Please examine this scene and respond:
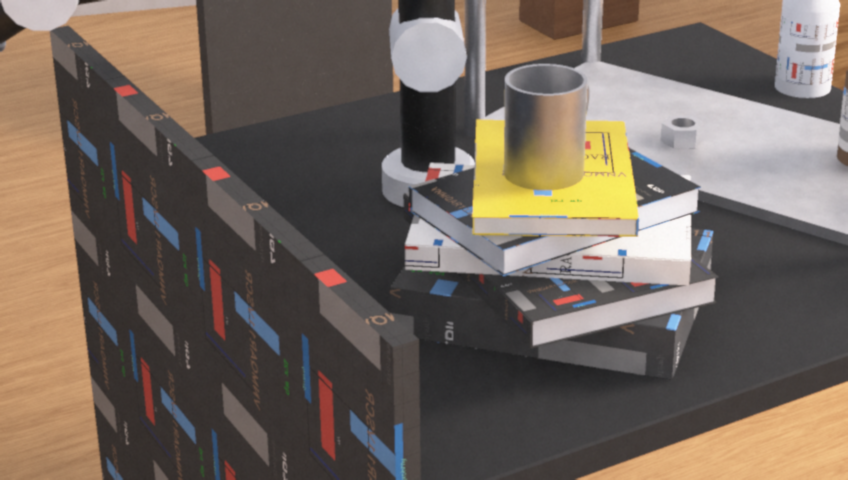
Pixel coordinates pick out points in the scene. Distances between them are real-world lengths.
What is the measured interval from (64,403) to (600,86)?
1008 millimetres

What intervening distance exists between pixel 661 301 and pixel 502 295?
129 millimetres

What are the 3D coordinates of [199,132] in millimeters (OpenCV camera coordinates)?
(-438, -210, 3325)

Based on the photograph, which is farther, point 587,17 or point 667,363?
point 587,17

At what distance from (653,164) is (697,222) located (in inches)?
7.14

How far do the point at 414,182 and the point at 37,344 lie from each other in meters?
1.17

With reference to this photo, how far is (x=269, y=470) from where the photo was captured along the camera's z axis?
4.685 feet

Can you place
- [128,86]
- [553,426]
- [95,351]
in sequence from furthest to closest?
[95,351]
[128,86]
[553,426]

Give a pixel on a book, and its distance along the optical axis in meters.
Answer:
[561,208], 1.351 meters

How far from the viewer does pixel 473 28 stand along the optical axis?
1748 millimetres

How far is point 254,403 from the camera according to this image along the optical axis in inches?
55.92

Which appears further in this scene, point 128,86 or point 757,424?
point 757,424

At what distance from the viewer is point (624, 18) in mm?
3820

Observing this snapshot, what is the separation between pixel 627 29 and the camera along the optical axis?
12.481 feet

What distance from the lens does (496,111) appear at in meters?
1.83

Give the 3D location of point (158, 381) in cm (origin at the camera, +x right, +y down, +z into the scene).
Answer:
(-25.8, 13.7, 165.2)

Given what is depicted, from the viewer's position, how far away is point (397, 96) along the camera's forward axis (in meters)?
1.90

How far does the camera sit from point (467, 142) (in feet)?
5.88
